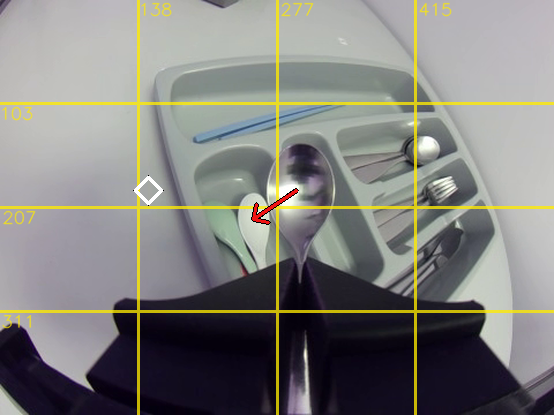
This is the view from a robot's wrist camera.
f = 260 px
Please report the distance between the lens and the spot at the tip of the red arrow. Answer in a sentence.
The distance between the lens and the spot at the tip of the red arrow is 19.2cm.
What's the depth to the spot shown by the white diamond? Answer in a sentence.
The camera is separated from the spot shown by the white diamond by 17.8cm.
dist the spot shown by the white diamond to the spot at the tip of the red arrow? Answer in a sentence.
As the crow flies, the spot shown by the white diamond to the spot at the tip of the red arrow is 8.2cm.
